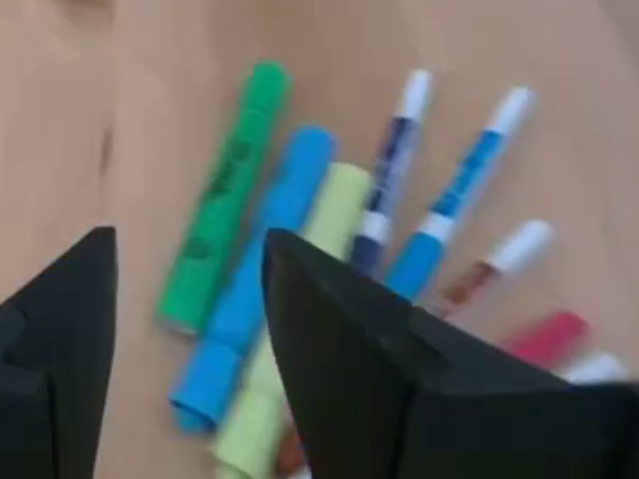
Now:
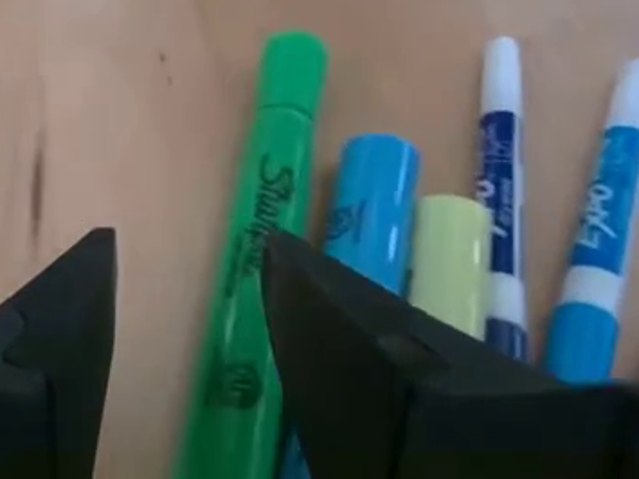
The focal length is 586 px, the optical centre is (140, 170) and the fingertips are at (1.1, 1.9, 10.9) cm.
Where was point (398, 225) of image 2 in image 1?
[311, 182]
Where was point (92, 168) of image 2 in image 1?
[138, 147]
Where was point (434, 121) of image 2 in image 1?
[360, 120]
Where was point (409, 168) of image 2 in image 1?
[327, 149]
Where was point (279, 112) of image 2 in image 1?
[249, 112]
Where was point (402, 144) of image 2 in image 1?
[325, 135]
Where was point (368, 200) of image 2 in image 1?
[296, 167]
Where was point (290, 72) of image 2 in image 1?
[259, 87]
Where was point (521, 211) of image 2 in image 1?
[402, 179]
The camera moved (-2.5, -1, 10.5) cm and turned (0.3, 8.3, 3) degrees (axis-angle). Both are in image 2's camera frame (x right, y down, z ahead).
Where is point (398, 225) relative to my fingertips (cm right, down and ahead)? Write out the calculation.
In image 1: (311, 182)
Lens distortion: small
With the camera's turn undone = (311, 182) rotated by (-0.3, -8.3, -3) degrees = (223, 178)
Parallax in x = 223 - 398 = -175 px
Pixels from centre = 223 - 140 = 83 px
Depth = (focal length · move right - pixels from centre · move ahead) / parallax = (586 · (-2.5) - 83 · 10.5) / (-175) = (-1465 - 871.5) / (-175) = -2336.5 / (-175) = 13.4 cm
Right of the camera = (x - centre x) · depth / focal length = (398 - 140) · 13.4 / 586 = 5.9 cm
Down from the camera = (y - centre y) · depth / focal length = (225 - 170) · 13.4 / 586 = 1.3 cm
From the fingertips = (right, down, depth) - fingertips = (5.9, 1.3, 13.4) - (1.1, 1.9, 10.9) = (4.8, -0.6, 2.5) cm
Would the fingertips close on that exact spot? no
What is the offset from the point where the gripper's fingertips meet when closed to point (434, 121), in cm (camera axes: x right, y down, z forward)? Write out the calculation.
In image 1: (360, 120)
Lens distortion: small
With the camera's turn undone = (360, 120) rotated by (-0.3, -8.3, -3) degrees = (265, 116)
Parallax in x = 265 - 434 = -169 px
Pixels from centre = 265 - 140 = 125 px
Depth = (focal length · move right - pixels from centre · move ahead) / parallax = (586 · (-2.5) - 125 · 10.5) / (-169) = (-1465 - 1312.5) / (-169) = -2777.5 / (-169) = 16.4 cm
Right of the camera = (x - centre x) · depth / focal length = (434 - 140) · 16.4 / 586 = 8.2 cm
Down from the camera = (y - centre y) · depth / focal length = (121 - 170) · 16.4 / 586 = -1.4 cm
From the fingertips = (right, down, depth) - fingertips = (8.2, -1.4, 16.4) - (1.1, 1.9, 10.9) = (7.1, -3.3, 5.5) cm
Would the fingertips close on that exact spot? no
